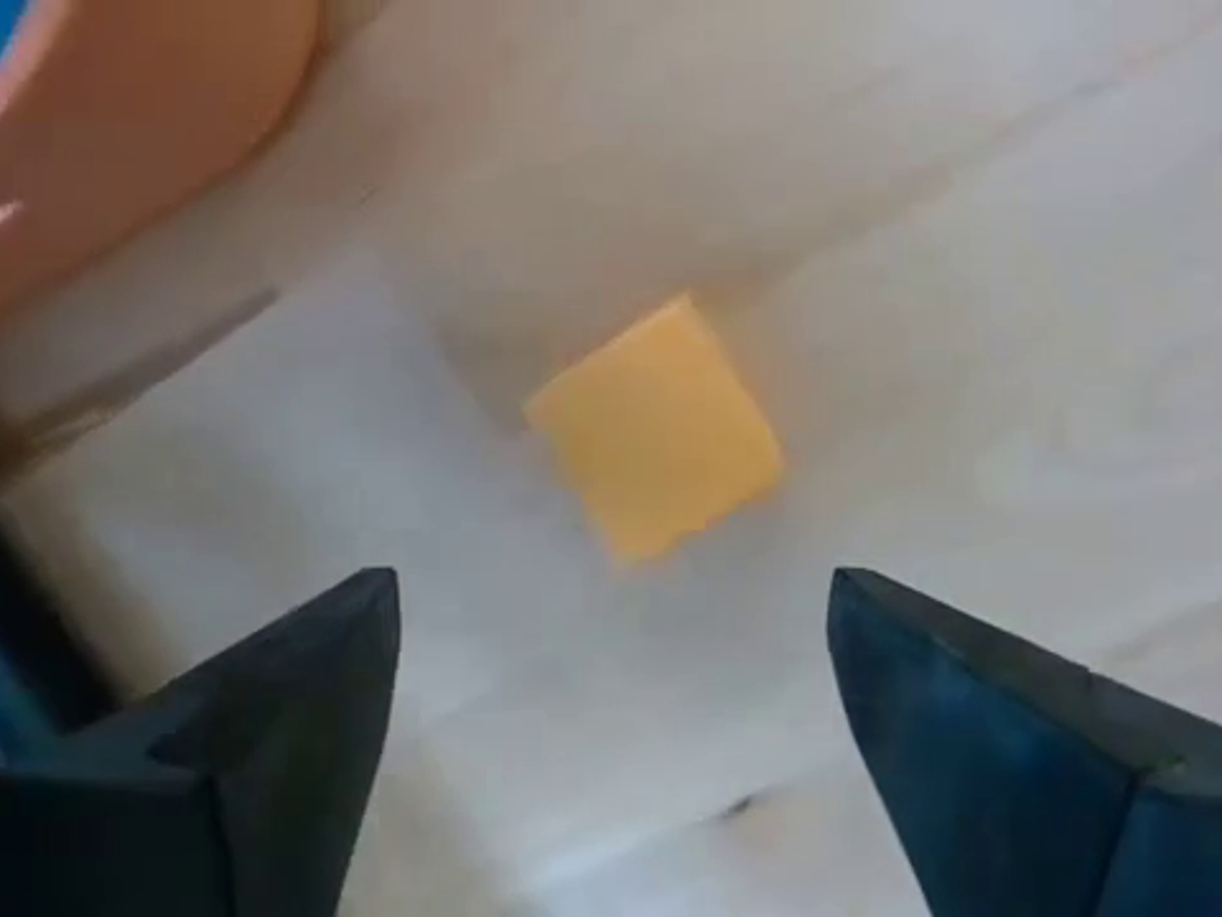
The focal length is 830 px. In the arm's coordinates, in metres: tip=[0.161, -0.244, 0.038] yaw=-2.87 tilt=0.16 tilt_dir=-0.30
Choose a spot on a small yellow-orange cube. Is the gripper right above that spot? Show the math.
Small yellow-orange cube: at (655, 459)
Spot straight below the gripper: (631, 548)
Gap right in the picture ~ 0.003 m
Gap up in the picture ~ 0.015 m
Picture right, in the arm's axes = (cos(yaw), sin(yaw)) = (cos(-2.87), sin(-2.87)) = (-0.963, -0.268)
Picture up, in the arm's axes = (-sin(yaw), cos(yaw)) = (0.268, -0.963)
Move = gap right * picture right + gap up * picture up = 0.003 * (-0.963, -0.268) + 0.015 * (0.268, -0.963) = (0.001, -0.015) m
Goal = tip + move = (0.161, -0.244) + (0.001, -0.015) = (0.162, -0.259) m
Distance to move = sqrt(0.001**2 + (-0.015)**2) = 0.015 m
Lined up (within 0.02 m)? 0.015 < 0.02, so yes
